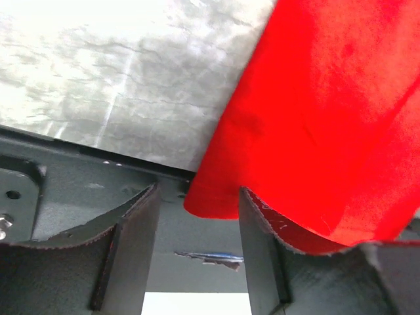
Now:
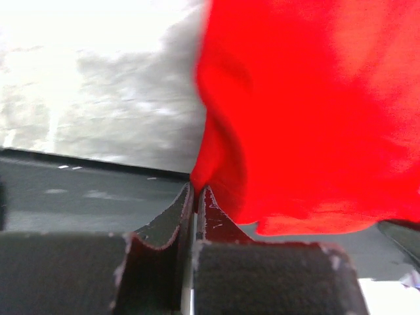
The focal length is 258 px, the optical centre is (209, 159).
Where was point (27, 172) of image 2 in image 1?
[71, 164]
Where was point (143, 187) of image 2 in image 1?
[177, 188]
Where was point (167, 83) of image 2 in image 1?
[220, 90]
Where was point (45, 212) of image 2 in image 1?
[79, 206]
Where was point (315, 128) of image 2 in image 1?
[347, 145]
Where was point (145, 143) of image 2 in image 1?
[187, 146]
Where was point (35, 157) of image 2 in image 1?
[81, 150]
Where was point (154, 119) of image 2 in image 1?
[200, 124]
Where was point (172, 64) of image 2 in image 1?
[227, 73]
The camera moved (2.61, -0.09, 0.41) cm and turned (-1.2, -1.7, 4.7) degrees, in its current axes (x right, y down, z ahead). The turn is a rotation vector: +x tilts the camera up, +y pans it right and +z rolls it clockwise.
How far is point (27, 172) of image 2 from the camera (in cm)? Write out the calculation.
Same point in image 1: (71, 164)
Lens distortion: small
Corrected for the turn = (71, 164) rotated by (1.2, 1.7, -4.7) degrees = (81, 169)
Shift in x = 81 - 27 = 54 px
Pixels from centre = 81 - 209 = -128 px
Depth = (focal length * move right - pixels from centre * move ahead) / shift = (258 * 2.61 - (-128) * 0.41) / 54 = (673.38 - (-52.48)) / 54 = 725.86 / 54 = 13.4 cm
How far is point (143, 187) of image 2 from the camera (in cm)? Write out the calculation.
Same point in image 1: (177, 188)
Lens distortion: small
Corrected for the turn = (177, 188) rotated by (1.2, 1.7, -4.7) degrees = (187, 185)
Shift in x = 187 - 143 = 44 px
Pixels from centre = 187 - 209 = -22 px
Depth = (focal length * move right - pixels from centre * move ahead) / shift = (258 * 2.61 - (-22) * 0.41) / 44 = (673.38 - (-9.02)) / 44 = 682.4 / 44 = 15.5 cm
